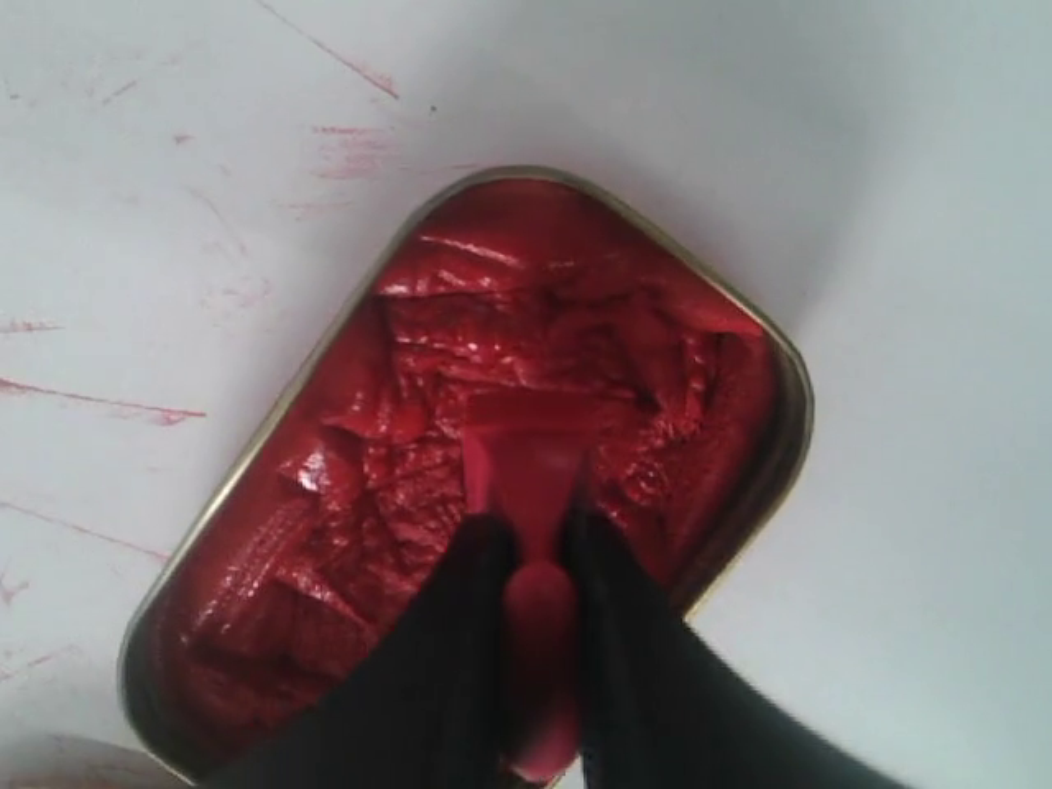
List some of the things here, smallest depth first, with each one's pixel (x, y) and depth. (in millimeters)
1. red paint: [375, 78], 150 mm
2. red paint: [344, 152], 152 mm
3. red paint: [301, 211], 154 mm
4. red paint: [224, 303], 156 mm
5. red paint: [161, 416], 160 mm

